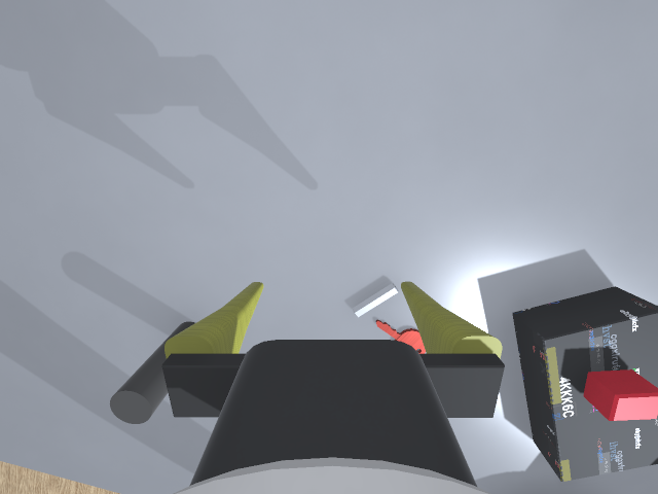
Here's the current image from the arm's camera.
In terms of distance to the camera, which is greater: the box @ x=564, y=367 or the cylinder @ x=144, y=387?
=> the box
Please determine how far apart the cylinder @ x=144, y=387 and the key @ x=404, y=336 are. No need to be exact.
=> ~0.17 metres
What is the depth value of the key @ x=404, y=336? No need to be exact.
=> ~0.22 metres
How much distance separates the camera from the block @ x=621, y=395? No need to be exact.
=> ~0.17 metres
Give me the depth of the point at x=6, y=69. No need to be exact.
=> ~0.17 metres
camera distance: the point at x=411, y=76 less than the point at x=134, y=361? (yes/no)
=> yes
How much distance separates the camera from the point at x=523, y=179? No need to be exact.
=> ~0.19 metres
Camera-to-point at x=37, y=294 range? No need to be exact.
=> ~0.22 metres
